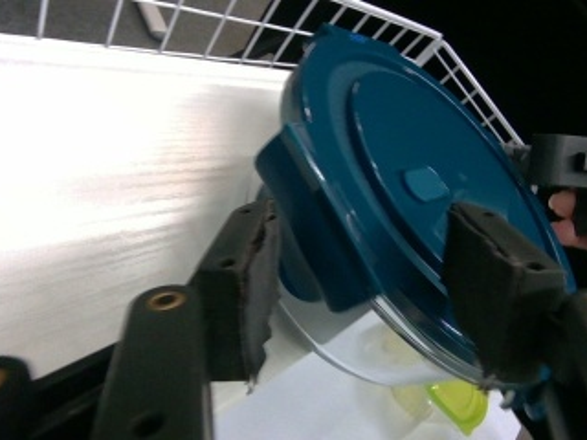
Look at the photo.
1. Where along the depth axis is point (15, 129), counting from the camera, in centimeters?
about 14.8 cm
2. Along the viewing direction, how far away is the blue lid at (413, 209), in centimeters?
about 10.8 cm
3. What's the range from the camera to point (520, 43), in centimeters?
about 98.8 cm
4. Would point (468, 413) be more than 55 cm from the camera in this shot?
nope
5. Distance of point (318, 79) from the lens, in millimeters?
about 121 mm
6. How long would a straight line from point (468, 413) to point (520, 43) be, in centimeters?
about 98.2 cm
